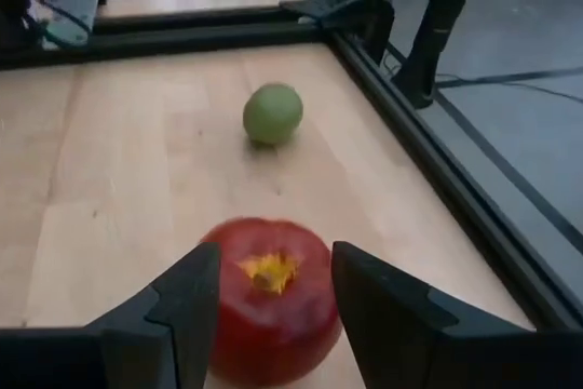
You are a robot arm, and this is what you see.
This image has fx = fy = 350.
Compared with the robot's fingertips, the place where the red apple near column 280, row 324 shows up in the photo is lower.
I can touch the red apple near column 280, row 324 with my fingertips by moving 0.002 m right, 0.034 m down and 0.008 m forward.
